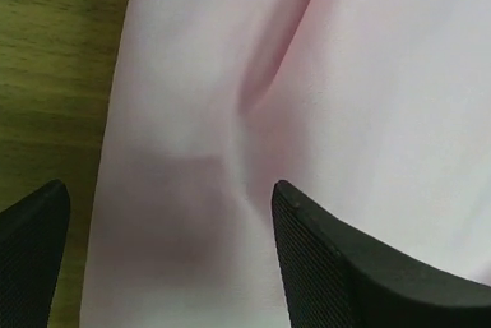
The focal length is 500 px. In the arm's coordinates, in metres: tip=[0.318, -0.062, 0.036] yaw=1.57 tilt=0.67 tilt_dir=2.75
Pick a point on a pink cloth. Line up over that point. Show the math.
Pink cloth: at (359, 22)
Spot straight below the gripper: (150, 167)
Offset right in the picture ≈ 0.076 m
Offset up in the picture ≈ 0.047 m
Picture right, in the arm's axes = (cos(yaw), sin(yaw)) = (cos(1.57), sin(1.57)) = (0.001, 1.000)
Picture up, in the arm's axes = (-sin(yaw), cos(yaw)) = (-1.000, 0.001)
Move = offset right × picture right + offset up × picture up = 0.076 × (0.001, 1.000) + 0.047 × (-1.000, 0.001) = (-0.047, 0.076) m
New position = tip + move = (0.318, -0.062) + (-0.047, 0.076) = (0.271, 0.014) m
Distance to move = √((-0.047)² + 0.076²) = 0.089 m
Lined up already (within 0.02 m)? 0.089 ≥ 0.02, so no
